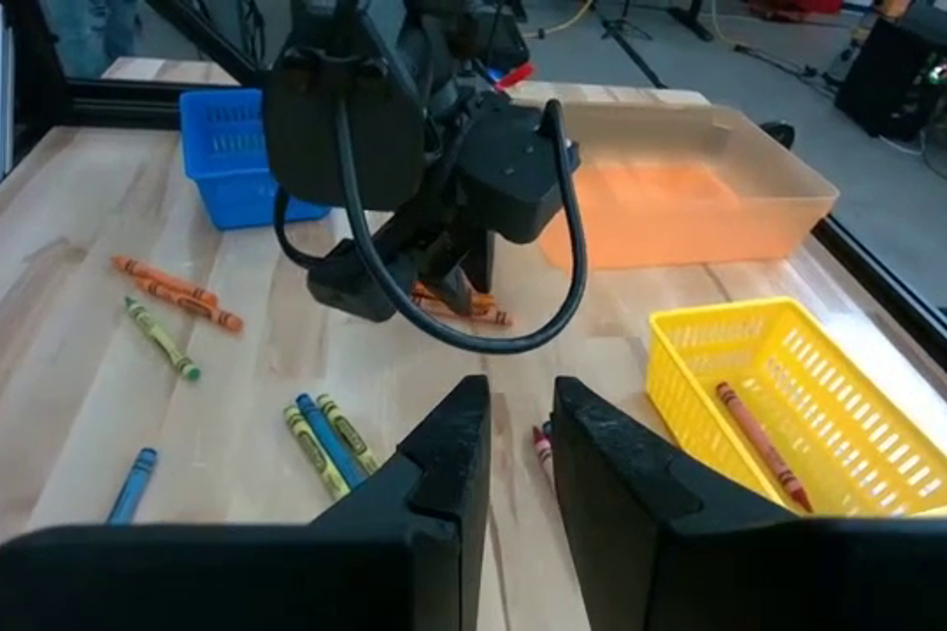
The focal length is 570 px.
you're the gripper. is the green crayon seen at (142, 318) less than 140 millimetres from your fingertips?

no

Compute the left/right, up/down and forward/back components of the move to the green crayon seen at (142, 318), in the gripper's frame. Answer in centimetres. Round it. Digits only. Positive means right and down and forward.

[-23, 8, 25]

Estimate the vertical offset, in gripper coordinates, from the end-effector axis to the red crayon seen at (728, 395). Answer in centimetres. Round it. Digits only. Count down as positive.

12

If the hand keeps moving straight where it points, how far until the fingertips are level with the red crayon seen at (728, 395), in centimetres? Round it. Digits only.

23

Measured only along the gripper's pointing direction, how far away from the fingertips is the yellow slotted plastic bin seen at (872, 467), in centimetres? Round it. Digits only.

17

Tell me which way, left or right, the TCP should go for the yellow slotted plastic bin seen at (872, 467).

right

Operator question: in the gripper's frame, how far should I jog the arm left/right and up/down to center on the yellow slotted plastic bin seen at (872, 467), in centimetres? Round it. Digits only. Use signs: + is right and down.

[21, 14]

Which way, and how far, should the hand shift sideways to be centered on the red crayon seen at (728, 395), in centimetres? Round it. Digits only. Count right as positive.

15

